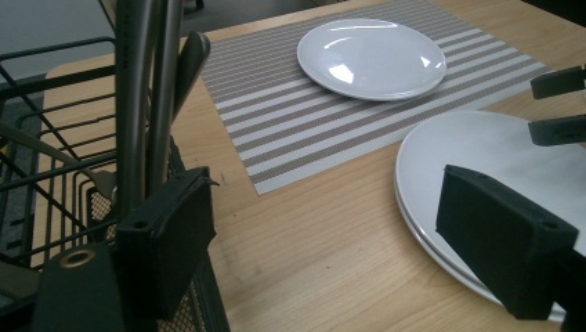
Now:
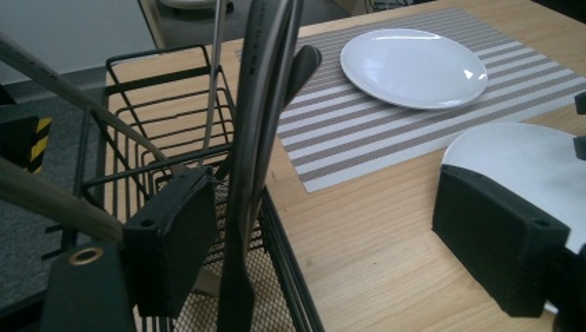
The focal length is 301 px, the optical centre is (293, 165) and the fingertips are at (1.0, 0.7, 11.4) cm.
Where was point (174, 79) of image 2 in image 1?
[84, 79]
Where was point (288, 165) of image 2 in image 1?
[239, 166]
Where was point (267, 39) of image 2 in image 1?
[139, 25]
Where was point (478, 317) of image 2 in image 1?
[434, 317]
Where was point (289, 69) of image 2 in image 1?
[175, 60]
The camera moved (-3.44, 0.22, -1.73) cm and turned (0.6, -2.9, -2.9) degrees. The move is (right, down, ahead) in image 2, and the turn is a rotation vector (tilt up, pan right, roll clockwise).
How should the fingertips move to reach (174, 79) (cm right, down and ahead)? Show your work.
Same point in image 1: (84, 79)
Lens distortion: small
With the camera's turn undone = (84, 79) rotated by (-0.6, 2.9, 2.9) degrees = (111, 75)
Shift in x = 111 − 174 = -63 px
Pixels from centre = 111 − 293 = -182 px
Depth = (focal length × move right − pixels from centre × move ahead) ÷ shift = (301 × (-3.44) − (-182) × (-1.73)) ÷ (-63) = (-1035.44 − 314.86) ÷ (-63) = -1350.3 ÷ (-63) = 21.4 cm
Right of the camera = (x − centre x) × depth ÷ focal length = (174 − 293) × 21.4 ÷ 301 = -8.5 cm
Down from the camera = (y − centre y) × depth ÷ focal length = (79 − 165) × 21.4 ÷ 301 = -6.1 cm
From the fingertips = (right, down, depth) − fingertips = (-8.5, -6.1, 21.4) − (1.0, 0.7, 11.4) = (-9.5, -6.8, 10.0) cm
Between the fingers? no
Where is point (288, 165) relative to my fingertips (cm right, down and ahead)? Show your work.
Same point in image 1: (239, 166)
Lens distortion: small
With the camera's turn undone = (239, 166) rotated by (-0.6, 2.9, 2.9) degrees = (255, 167)
Shift in x = 255 − 288 = -33 px
Pixels from centre = 255 − 293 = -38 px
Depth = (focal length × move right − pixels from centre × move ahead) ÷ shift = (301 × (-3.44) − (-38) × (-1.73)) ÷ (-33) = (-1035.44 − 65.74) ÷ (-33) = -1101.18 ÷ (-33) = 33.4 cm
Right of the camera ≈ -0.7 cm
Down from the camera ≈ -0.1 cm
From the fingertips = (right, down, depth) − fingertips = (-0.7, -0.1, 33.4) − (1.0, 0.7, 11.4) = (-1.7, -0.8, 22.0) cm
Between the fingers? no
